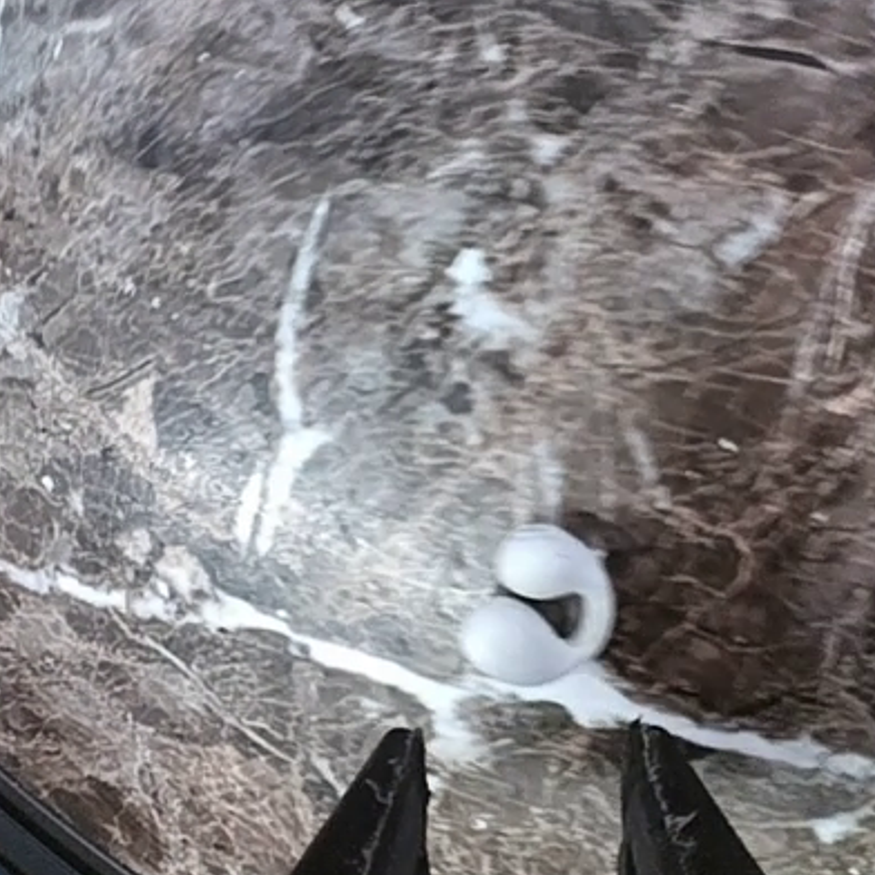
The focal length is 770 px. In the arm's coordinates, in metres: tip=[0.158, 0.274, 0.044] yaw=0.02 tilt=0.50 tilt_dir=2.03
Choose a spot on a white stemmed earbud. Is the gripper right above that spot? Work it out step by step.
White stemmed earbud: at (545, 563)
Spot straight below the gripper: (563, 683)
Error right in the picture ~ -0.004 m
Error up in the picture ~ 0.021 m
Picture right, in the arm's axes = (cos(yaw), sin(yaw)) = (cos(0.02), sin(0.02)) = (1.000, 0.020)
Picture up, in the arm's axes = (-sin(yaw), cos(yaw)) = (-0.020, 1.000)
Move = error right * picture right + error up * picture up = -0.004 * (1.000, 0.020) + 0.021 * (-0.020, 1.000) = (-0.004, 0.021) m
Goal = tip + move = (0.158, 0.274) + (-0.004, 0.021) = (0.154, 0.295) m
Distance to move = sqrt((-0.004)**2 + 0.021**2) = 0.021 m
Lined up (within 0.02 m)? 0.021 >= 0.02, so no
